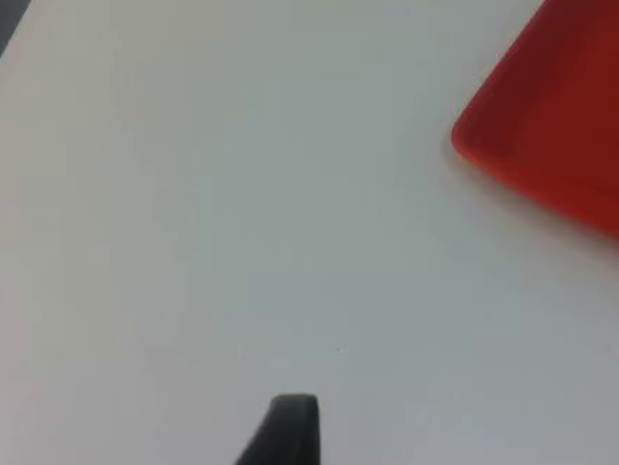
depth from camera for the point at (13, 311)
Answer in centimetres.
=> Estimated at 48.3 cm.
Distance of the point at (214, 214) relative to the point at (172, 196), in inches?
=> approx 1.2 in
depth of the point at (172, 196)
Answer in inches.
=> About 20.9 in from the camera.
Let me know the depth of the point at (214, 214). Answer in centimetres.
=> Its depth is about 51.8 cm.
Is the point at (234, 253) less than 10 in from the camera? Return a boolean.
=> false
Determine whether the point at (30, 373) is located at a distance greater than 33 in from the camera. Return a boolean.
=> false
